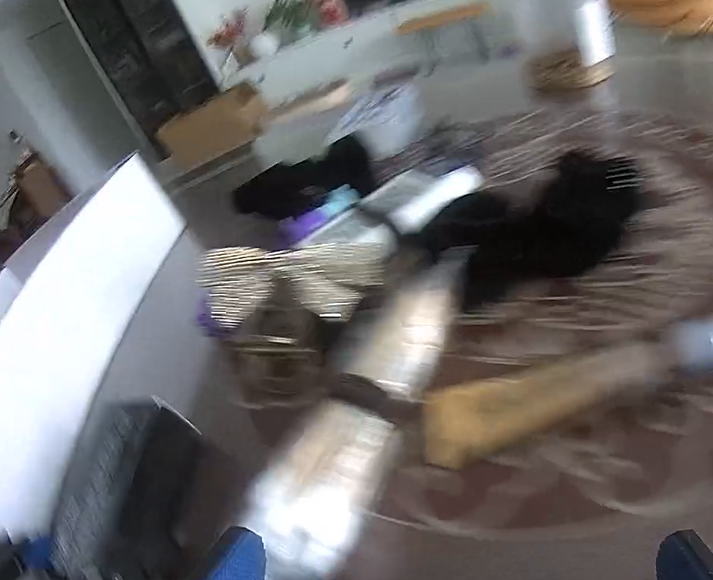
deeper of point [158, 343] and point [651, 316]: point [158, 343]
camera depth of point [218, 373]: 26.3cm
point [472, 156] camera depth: 32.5cm
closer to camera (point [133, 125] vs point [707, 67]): point [707, 67]
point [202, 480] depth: 21.0cm
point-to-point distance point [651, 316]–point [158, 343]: 31.4cm
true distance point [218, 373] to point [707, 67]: 50.4cm
